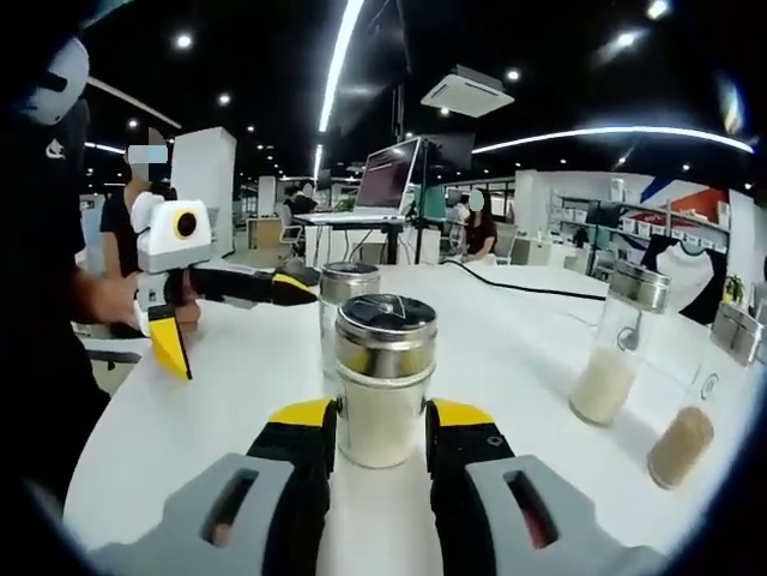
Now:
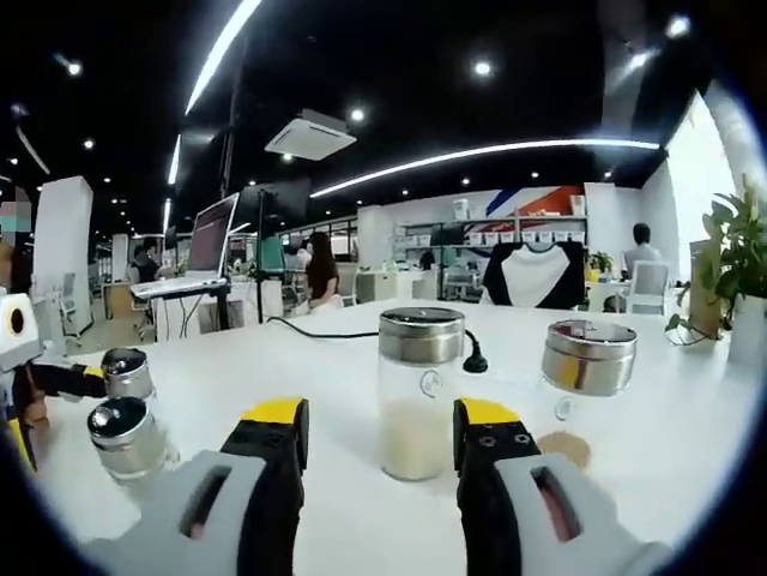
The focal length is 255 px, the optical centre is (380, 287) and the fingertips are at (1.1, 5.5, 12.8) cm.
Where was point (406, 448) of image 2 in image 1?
[605, 386]
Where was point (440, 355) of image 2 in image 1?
[654, 302]
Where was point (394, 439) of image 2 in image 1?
[597, 377]
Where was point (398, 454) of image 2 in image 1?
[595, 393]
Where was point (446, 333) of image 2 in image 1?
[661, 283]
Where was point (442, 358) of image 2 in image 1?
[654, 305]
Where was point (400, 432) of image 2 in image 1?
[606, 369]
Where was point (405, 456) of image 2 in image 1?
[600, 397]
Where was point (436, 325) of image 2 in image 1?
[656, 275]
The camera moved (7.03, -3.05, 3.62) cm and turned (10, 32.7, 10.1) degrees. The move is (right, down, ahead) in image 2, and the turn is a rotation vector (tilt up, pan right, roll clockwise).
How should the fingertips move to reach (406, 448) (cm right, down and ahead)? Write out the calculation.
Same point in image 1: (605, 386)
Lens distortion: too large to triangulate
Depth ≈ 14.4 cm
Right of the camera ≈ 1.7 cm
Down from the camera ≈ 10.6 cm
From the fingertips = (right, down, depth) - fingertips = (1.7, 10.6, 14.4) - (1.1, 5.5, 12.8) = (0.6, 5.1, 1.6) cm
Would the fingertips close on that exact spot? no
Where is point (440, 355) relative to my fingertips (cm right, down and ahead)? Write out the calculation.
Same point in image 1: (654, 302)
Lens distortion: too large to triangulate
Depth ≈ 13.5 cm
Right of the camera ≈ 3.3 cm
Down from the camera ≈ 3.8 cm
From the fingertips = (right, down, depth) - fingertips = (3.3, 3.8, 13.5) - (1.1, 5.5, 12.8) = (2.2, -1.7, 0.7) cm
Would the fingertips close on that exact spot? maybe
